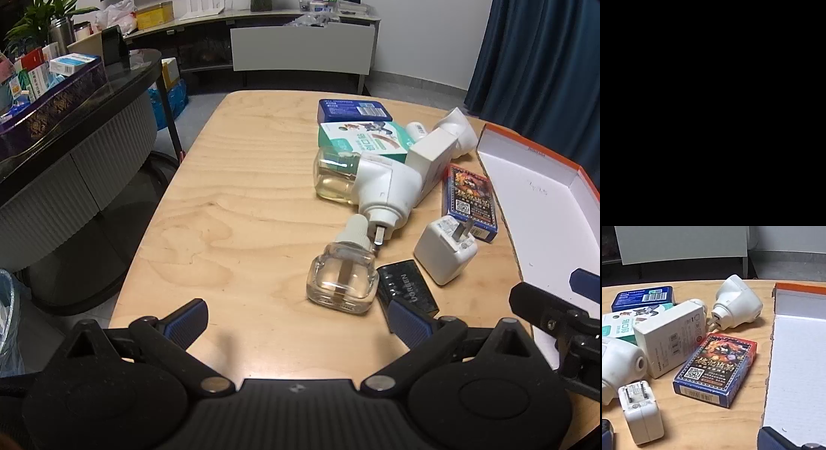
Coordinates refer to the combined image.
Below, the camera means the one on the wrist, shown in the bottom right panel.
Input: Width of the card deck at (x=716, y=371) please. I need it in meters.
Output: 0.057 meters wide.
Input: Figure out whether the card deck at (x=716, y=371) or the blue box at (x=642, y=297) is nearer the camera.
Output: The card deck is nearer.
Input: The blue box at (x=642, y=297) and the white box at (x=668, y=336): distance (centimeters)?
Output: The distance is about 13.2 centimeters.
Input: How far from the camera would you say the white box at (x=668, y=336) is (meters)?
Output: Its depth is about 0.275 meters.
